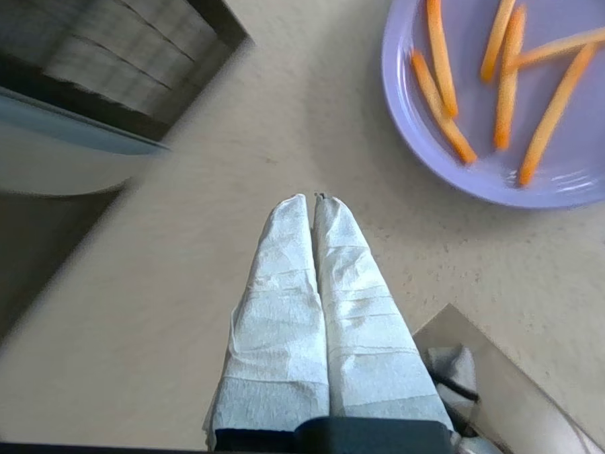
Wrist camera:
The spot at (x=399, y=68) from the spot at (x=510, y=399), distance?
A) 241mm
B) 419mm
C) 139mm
A
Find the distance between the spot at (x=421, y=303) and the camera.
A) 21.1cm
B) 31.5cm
B
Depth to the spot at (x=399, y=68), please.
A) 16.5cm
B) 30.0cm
B
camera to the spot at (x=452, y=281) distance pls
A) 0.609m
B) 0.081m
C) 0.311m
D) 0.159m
C
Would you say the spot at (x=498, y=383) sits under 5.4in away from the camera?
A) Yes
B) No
B
